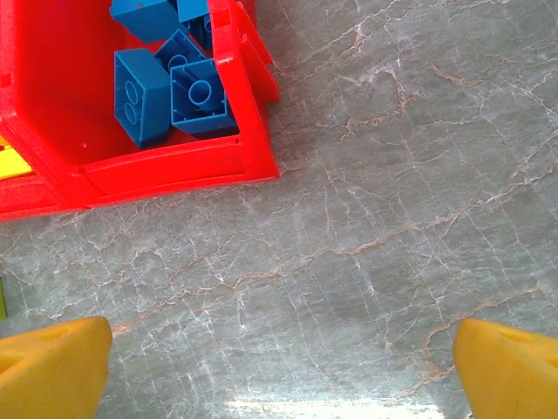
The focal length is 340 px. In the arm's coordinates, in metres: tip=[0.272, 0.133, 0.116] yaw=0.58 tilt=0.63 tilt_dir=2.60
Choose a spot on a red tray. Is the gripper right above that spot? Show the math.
Red tray: at (58, 45)
Going straight down, the gripper lands at: (339, 288)
Gap right in the picture ≈ -0.140 m
Gap up in the picture ≈ 0.133 m
Picture right, in the arm's axes = (cos(yaw), sin(yaw)) = (cos(0.58), sin(0.58)) = (0.836, 0.548)
Picture up, in the arm's axes = (-sin(yaw), cos(yaw)) = (-0.548, 0.836)
Move = gap right * picture right + gap up * picture up = -0.140 * (0.836, 0.548) + 0.133 * (-0.548, 0.836) = (-0.190, 0.034) m
Goal = tip + move = (0.272, 0.133) + (-0.190, 0.034) = (0.082, 0.167) m
Distance to move = sqrt((-0.190)^2 + 0.034^2) = 0.193 m
Lined up (within 0.02 m)? 0.193 >= 0.02, so no
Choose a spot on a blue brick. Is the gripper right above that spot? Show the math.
Blue brick: at (179, 51)
Going straight down, the gripper lands at: (339, 288)
Gap right in the picture ≈ -0.091 m
Gap up in the picture ≈ 0.142 m
Picture right, in the arm's axes = (cos(yaw), sin(yaw)) = (cos(0.58), sin(0.58)) = (0.836, 0.548)
Picture up, in the arm's axes = (-sin(yaw), cos(yaw)) = (-0.548, 0.836)
Move = gap right * picture right + gap up * picture up = -0.091 * (0.836, 0.548) + 0.142 * (-0.548, 0.836) = (-0.154, 0.069) m
Goal = tip + move = (0.272, 0.133) + (-0.154, 0.069) = (0.118, 0.202) m
Distance to move = sqrt((-0.154)^2 + 0.069^2) = 0.169 m
Lined up (within 0.02 m)? 0.169 >= 0.02, so no
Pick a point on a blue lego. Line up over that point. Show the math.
Blue lego: at (200, 106)
Going straight down, the gripper lands at: (339, 288)
Gap right in the picture ≈ -0.062 m
Gap up in the picture ≈ 0.095 m
Picture right, in the arm's axes = (cos(yaw), sin(yaw)) = (cos(0.58), sin(0.58)) = (0.836, 0.548)
Picture up, in the arm's axes = (-sin(yaw), cos(yaw)) = (-0.548, 0.836)
Move = gap right * picture right + gap up * picture up = -0.062 * (0.836, 0.548) + 0.095 * (-0.548, 0.836) = (-0.104, 0.045) m
Goal = tip + move = (0.272, 0.133) + (-0.104, 0.045) = (0.168, 0.178) m
Distance to move = sqrt((-0.104)^2 + 0.045^2) = 0.113 m
Already lined up (within 0.02 m)? 0.113 >= 0.02, so no
